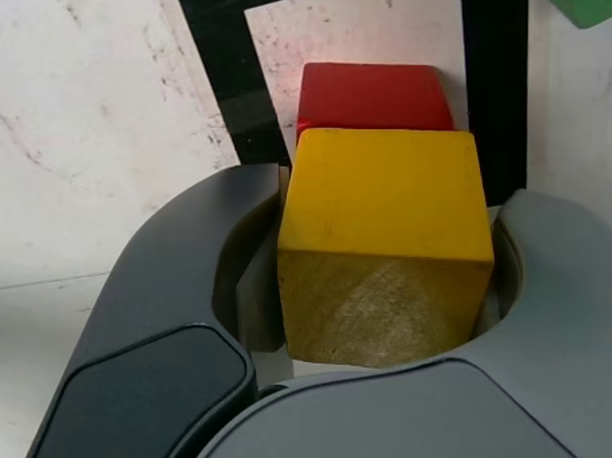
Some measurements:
### For the log: distance between the red cube at (371, 97) and the yellow cube at (384, 201)? No need to be exact.
Around 50 mm.

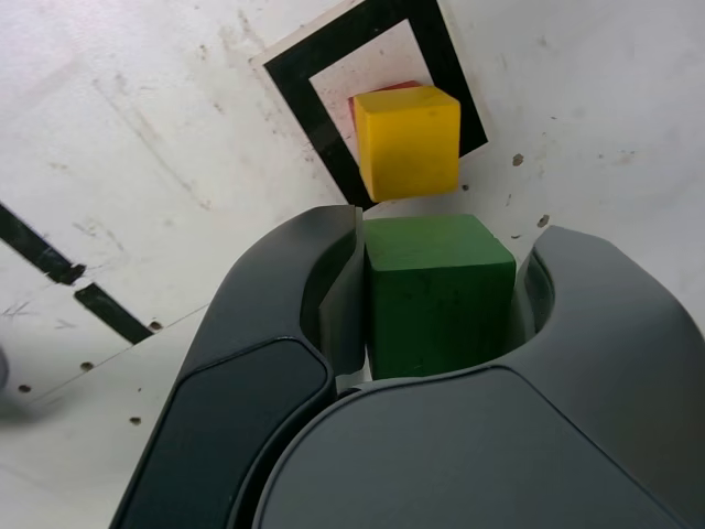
### For the log: distance between the surface at (56, 85) and the surface at (22, 190)? No need to be exact.
Around 66 mm.

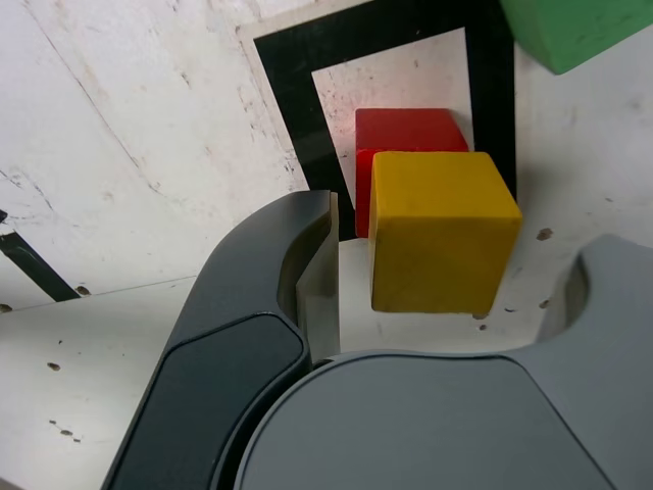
### For the log: distance between the red cube at (408, 130) and the green cube at (571, 31)? No need to be exact.
Around 57 mm.

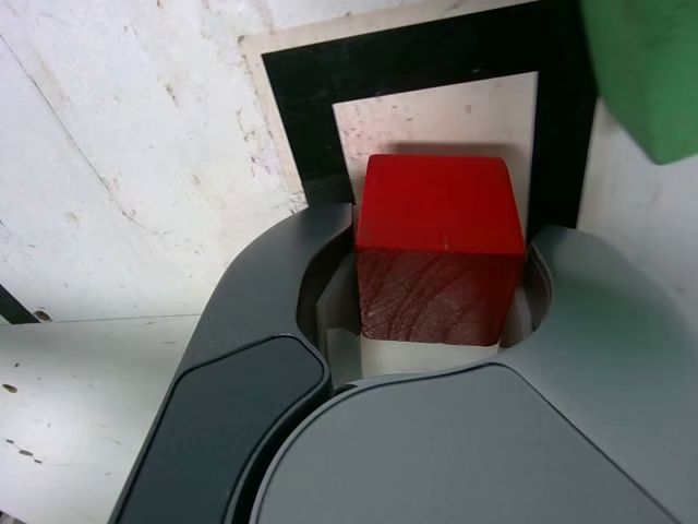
### For the log: distance between the surface at (517, 149) and the red cube at (438, 223)? No need to be exact.
Around 54 mm.

